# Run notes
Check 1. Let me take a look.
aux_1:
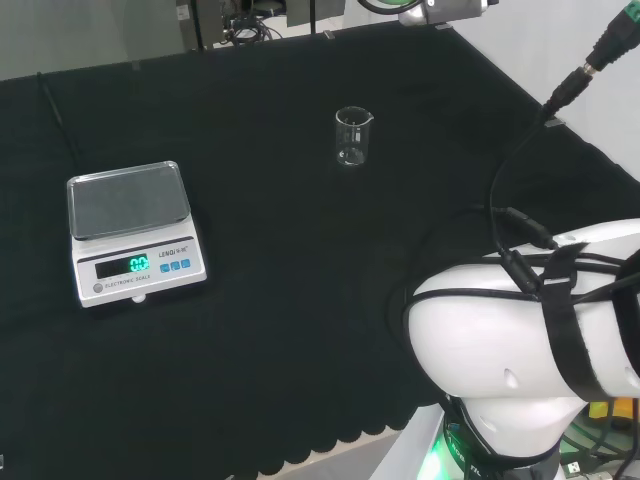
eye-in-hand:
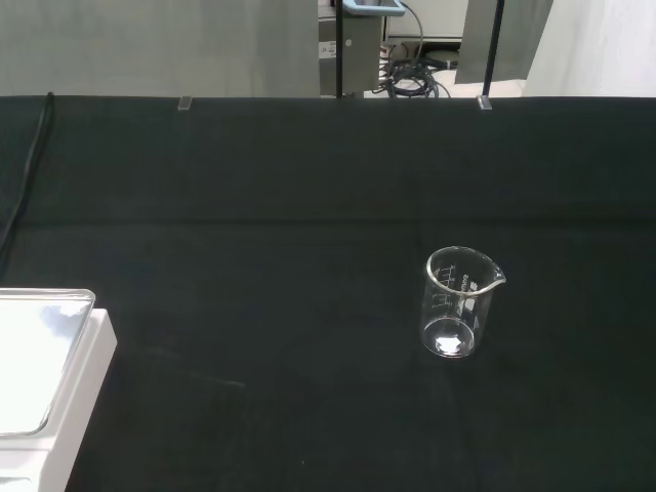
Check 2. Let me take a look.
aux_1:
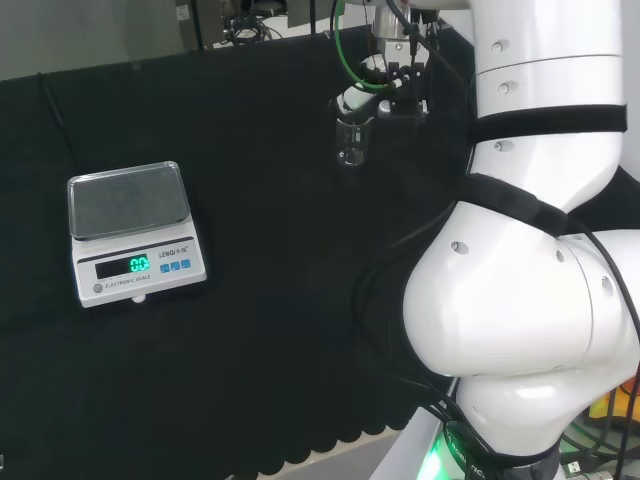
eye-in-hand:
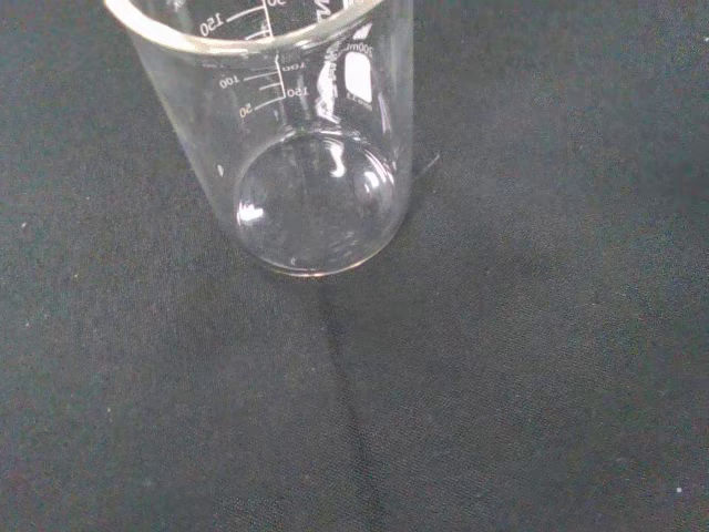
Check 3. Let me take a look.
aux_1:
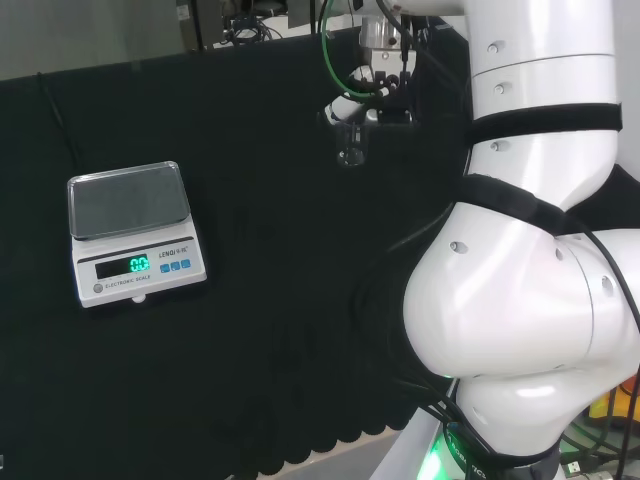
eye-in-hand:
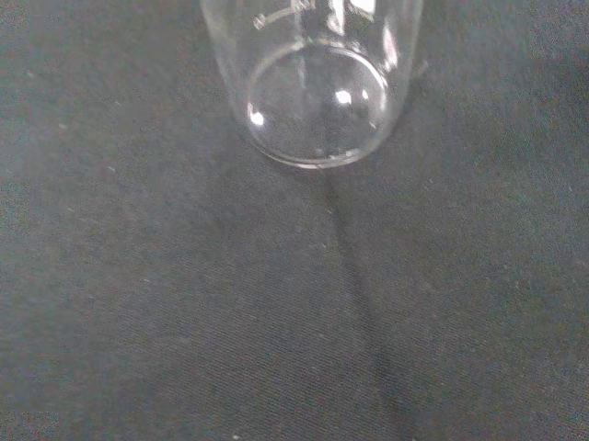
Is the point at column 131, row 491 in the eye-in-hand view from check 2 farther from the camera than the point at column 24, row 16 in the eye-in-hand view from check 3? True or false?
False
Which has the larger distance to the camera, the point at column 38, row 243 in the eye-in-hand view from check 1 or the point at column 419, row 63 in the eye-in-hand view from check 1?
The point at column 419, row 63 in the eye-in-hand view from check 1
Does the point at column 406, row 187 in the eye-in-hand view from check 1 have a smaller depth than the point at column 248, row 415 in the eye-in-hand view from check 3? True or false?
False
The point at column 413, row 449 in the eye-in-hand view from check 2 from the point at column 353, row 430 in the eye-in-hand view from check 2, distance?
0.018 metres
